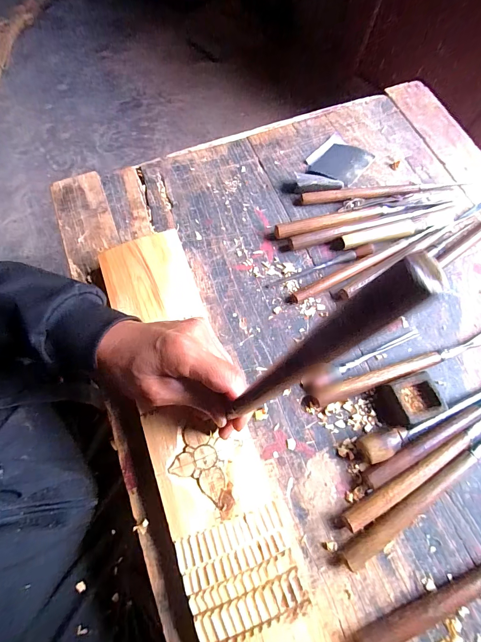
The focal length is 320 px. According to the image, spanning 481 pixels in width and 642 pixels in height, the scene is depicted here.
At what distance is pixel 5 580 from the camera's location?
0.967 ft

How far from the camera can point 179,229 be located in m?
0.42

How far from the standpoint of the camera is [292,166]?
1.537 feet

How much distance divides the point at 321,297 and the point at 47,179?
3.482ft

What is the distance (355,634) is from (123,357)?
1.047 feet

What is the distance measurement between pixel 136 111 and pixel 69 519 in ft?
4.25

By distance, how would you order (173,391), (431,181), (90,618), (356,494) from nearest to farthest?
(173,391) < (356,494) < (90,618) < (431,181)

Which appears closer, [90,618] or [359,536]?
[359,536]

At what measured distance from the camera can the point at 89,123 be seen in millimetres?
1106

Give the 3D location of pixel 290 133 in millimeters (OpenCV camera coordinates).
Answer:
(77, -293, 490)

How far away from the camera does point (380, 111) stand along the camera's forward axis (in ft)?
1.66

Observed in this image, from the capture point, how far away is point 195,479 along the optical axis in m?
0.30

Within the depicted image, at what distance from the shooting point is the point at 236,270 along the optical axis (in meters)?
0.41

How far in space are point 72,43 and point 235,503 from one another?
1.72 meters

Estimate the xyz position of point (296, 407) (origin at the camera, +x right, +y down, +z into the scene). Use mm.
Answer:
(62, 96, 353)

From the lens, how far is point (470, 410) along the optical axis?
34.7 cm

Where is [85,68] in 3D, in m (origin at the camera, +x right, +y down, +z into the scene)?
(-0.597, -0.972, 1.187)

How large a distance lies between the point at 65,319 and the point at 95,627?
0.36 metres

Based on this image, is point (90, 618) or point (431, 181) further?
point (431, 181)

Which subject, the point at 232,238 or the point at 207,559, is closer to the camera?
the point at 207,559

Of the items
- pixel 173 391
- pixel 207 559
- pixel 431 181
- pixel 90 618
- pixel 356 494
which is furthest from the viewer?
pixel 431 181

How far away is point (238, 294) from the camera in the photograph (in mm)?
395

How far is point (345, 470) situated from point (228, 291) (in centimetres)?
23.9
